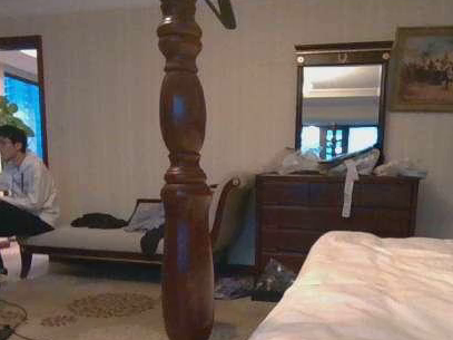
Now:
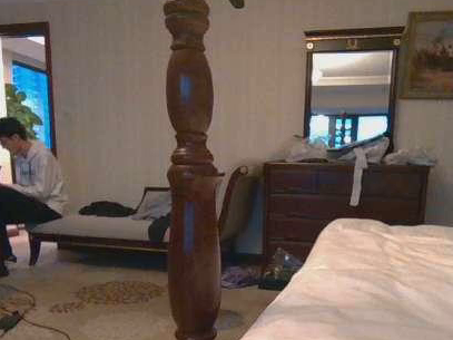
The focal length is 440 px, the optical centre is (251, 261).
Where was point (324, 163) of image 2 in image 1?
[315, 175]
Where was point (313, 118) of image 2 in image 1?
[304, 130]
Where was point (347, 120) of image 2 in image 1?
[338, 132]
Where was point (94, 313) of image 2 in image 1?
[86, 326]
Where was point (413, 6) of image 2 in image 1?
[401, 21]
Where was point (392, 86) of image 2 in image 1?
[381, 98]
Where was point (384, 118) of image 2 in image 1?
[374, 129]
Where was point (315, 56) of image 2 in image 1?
[306, 69]
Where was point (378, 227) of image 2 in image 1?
[370, 240]
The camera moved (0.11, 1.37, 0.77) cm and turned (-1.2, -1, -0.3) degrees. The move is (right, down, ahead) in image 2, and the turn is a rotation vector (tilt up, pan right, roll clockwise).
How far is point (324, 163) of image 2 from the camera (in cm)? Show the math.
Same point in image 1: (315, 175)
Lens distortion: small
With the camera's turn undone = (315, 175) rotated by (1.2, 1, 0.3) degrees = (324, 166)
Parallax in y = 166 - 163 = 3 px, too small to triangulate
Depth by eye ≈ 317.0 cm
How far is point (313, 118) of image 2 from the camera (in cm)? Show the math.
Same point in image 1: (304, 130)
Lens distortion: small
With the camera's turn undone = (304, 130) rotated by (1.2, 1, 0.3) degrees = (313, 120)
Parallax in y = 120 - 118 = 2 px, too small to triangulate
Depth by eye ≈ 353.0 cm
